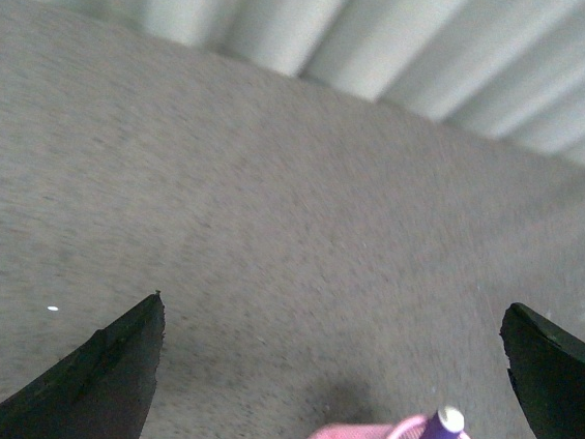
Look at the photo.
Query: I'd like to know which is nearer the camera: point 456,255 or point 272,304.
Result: Point 272,304.
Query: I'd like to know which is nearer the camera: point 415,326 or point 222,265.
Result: Point 222,265.
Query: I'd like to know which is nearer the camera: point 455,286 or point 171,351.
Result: Point 171,351.
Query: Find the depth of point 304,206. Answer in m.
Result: 0.42 m.
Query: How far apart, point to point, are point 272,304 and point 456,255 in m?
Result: 0.26 m.
